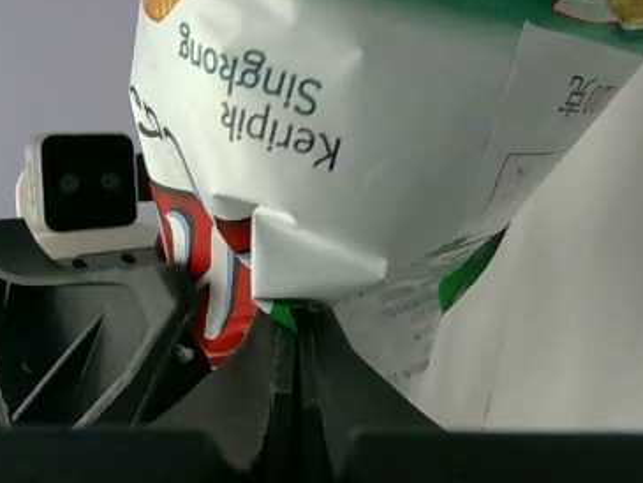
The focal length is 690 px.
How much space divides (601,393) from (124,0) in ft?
1.770

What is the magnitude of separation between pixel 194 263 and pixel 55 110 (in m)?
0.542

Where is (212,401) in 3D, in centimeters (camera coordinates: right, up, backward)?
(-1.4, -2.1, -9.0)

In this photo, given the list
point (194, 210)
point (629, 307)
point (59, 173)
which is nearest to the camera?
point (194, 210)

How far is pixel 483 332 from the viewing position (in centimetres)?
43.5

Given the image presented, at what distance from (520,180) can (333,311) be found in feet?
0.140

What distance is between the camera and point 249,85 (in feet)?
0.366

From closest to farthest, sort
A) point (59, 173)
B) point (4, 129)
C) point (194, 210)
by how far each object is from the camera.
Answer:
point (194, 210)
point (59, 173)
point (4, 129)

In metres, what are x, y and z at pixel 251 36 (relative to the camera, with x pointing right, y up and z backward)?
(-0.011, 0.033, -0.108)

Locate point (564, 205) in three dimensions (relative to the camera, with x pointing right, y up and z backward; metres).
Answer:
(0.134, 0.020, -0.382)

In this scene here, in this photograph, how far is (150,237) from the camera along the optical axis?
0.286 meters

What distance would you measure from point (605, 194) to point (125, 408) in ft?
0.898

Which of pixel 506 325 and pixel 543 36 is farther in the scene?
pixel 506 325

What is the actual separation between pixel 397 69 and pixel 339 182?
2.1 cm

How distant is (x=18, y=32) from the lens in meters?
0.617

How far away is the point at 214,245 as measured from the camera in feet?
0.464

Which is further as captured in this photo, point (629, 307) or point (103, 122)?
point (103, 122)

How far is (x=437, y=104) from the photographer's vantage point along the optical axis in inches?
4.44

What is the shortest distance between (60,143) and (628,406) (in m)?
0.275

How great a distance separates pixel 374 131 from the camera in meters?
0.112

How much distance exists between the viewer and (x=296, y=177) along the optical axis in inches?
4.58

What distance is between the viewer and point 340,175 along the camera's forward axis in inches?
4.55

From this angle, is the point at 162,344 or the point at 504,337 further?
the point at 504,337
